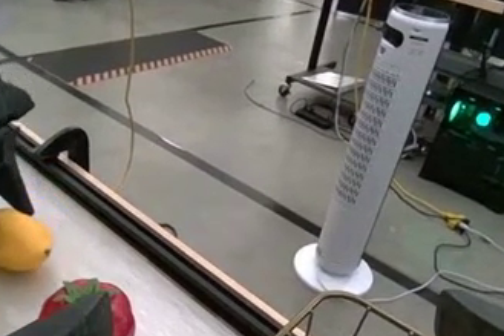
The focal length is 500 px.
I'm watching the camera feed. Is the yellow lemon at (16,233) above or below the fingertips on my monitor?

Above.

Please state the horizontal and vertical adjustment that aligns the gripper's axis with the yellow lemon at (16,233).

Left: 197 mm; down: 99 mm.

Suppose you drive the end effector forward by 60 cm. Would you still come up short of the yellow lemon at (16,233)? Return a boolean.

False

